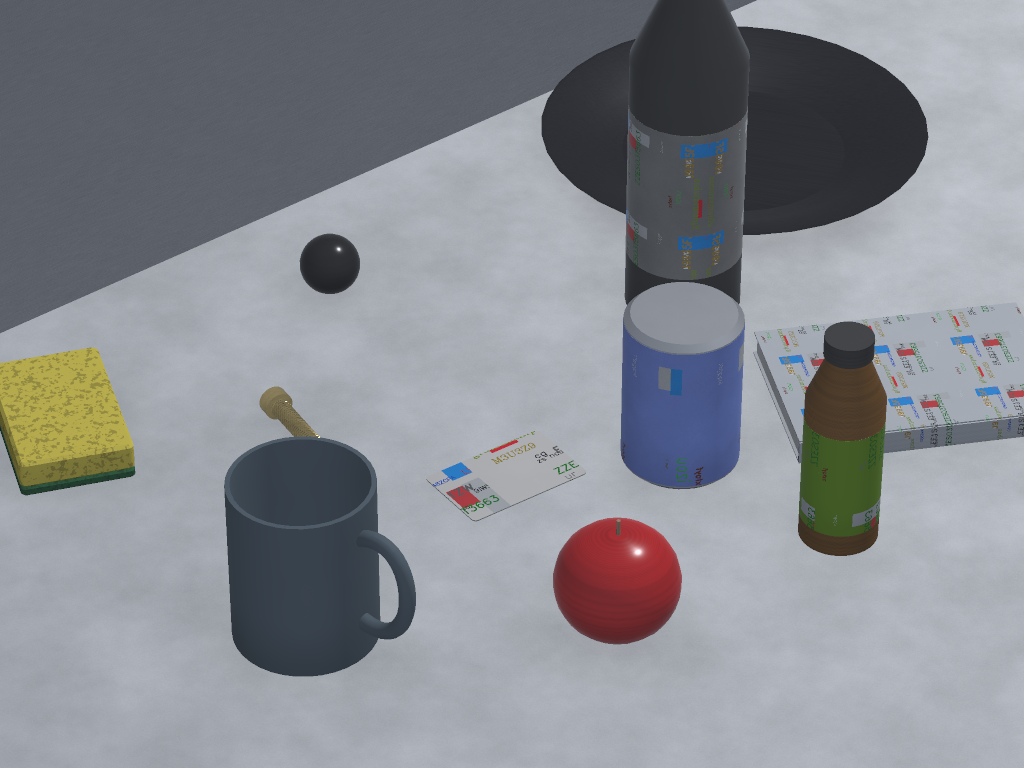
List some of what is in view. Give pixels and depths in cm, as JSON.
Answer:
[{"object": "ball", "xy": [329, 263], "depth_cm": 267.4}, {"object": "can", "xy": [682, 385], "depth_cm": 247.9}]

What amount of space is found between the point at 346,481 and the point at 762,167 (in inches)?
21.16

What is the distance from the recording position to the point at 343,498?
7.900 ft

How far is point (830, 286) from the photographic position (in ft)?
8.884

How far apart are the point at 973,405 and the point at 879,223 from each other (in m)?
0.233

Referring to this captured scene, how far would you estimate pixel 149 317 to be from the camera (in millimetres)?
2679

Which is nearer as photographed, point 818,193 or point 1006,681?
point 1006,681

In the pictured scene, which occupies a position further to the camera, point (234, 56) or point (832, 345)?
point (234, 56)

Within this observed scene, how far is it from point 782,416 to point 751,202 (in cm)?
23.9

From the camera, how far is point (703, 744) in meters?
2.339

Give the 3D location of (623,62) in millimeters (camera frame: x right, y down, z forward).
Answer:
(79, -227, 2900)

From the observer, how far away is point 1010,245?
274.7 centimetres

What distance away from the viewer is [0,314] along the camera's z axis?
4033mm

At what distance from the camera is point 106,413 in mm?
2553

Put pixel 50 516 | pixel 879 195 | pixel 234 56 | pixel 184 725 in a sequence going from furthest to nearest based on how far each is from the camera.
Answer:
1. pixel 234 56
2. pixel 879 195
3. pixel 50 516
4. pixel 184 725

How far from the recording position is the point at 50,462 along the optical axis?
251.6cm

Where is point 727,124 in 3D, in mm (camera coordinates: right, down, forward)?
(136, -163, 2583)

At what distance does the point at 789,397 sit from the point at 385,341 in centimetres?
27.0
